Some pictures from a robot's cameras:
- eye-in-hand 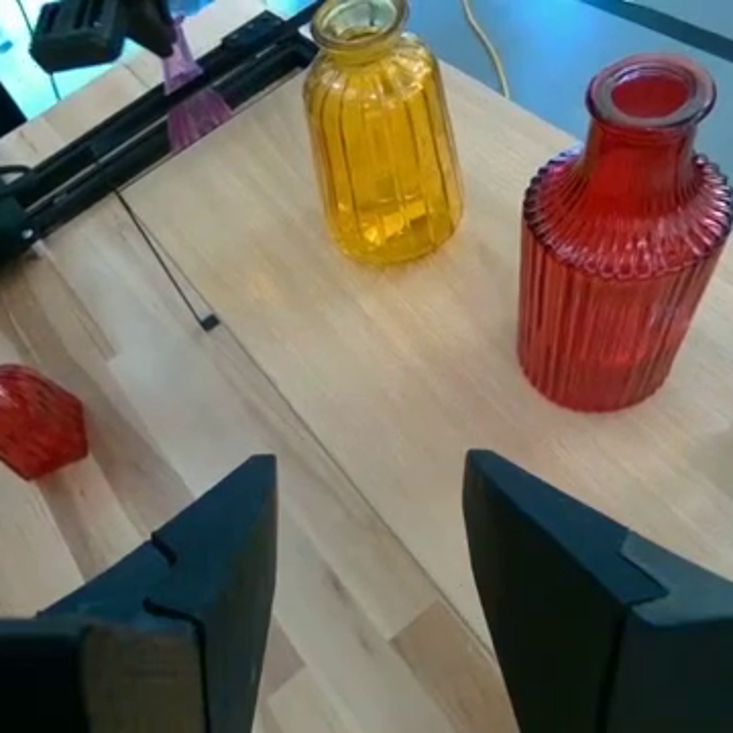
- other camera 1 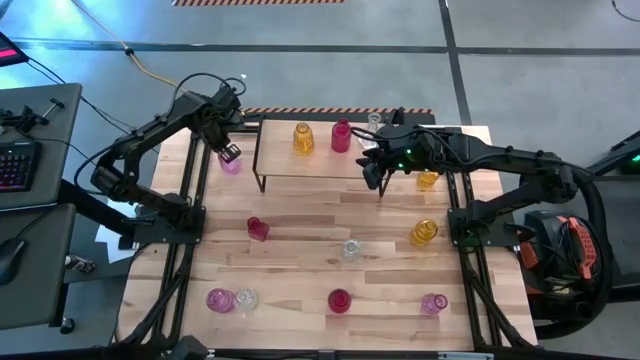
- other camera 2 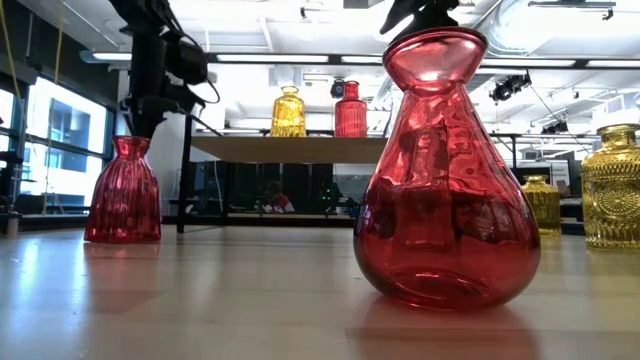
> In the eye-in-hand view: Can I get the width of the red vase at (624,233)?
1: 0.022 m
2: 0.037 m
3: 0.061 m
3: 0.061 m
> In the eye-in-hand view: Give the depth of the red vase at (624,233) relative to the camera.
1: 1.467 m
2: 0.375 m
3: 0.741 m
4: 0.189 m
4: 0.189 m
